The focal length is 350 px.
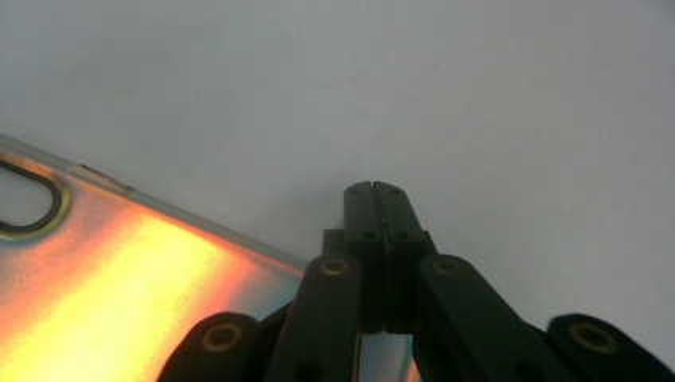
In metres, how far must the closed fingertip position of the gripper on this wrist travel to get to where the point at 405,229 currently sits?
0.036

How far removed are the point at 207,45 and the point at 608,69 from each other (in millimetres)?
187

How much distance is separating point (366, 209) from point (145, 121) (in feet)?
0.249

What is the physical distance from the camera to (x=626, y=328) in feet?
0.398

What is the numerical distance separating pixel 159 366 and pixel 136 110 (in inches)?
2.99

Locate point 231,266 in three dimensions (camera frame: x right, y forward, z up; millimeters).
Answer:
(-31, 99, -22)

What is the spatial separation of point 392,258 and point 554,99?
12.9cm

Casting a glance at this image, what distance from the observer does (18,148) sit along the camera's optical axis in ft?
0.319

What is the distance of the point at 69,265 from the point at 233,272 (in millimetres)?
42

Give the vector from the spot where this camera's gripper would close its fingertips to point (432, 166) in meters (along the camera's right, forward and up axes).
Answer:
(0.025, 0.013, 0.017)

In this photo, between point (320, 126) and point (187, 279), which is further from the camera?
point (320, 126)

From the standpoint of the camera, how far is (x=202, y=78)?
0.386 ft

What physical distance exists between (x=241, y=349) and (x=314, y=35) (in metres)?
0.118

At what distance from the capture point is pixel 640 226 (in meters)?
0.140

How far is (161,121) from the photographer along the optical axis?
0.109 m

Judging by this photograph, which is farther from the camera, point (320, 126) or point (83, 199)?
point (320, 126)

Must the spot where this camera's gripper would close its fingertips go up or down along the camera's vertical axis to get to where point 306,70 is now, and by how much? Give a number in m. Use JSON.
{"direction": "up", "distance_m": 0.052}

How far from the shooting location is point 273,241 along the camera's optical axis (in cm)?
10.5

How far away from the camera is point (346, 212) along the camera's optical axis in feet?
0.284

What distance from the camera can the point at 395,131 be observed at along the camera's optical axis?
128 millimetres

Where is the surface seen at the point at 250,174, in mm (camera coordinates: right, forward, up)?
(-28, 110, 5)

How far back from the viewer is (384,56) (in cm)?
14.0

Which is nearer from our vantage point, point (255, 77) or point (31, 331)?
point (31, 331)

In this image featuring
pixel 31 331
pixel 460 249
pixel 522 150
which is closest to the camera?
pixel 31 331

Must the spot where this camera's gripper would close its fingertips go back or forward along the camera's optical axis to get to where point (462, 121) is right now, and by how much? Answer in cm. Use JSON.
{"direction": "forward", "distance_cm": 2.3}

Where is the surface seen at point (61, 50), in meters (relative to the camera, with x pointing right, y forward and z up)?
(-0.089, 0.110, 0.045)

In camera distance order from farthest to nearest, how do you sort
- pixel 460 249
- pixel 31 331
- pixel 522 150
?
pixel 522 150 > pixel 460 249 > pixel 31 331
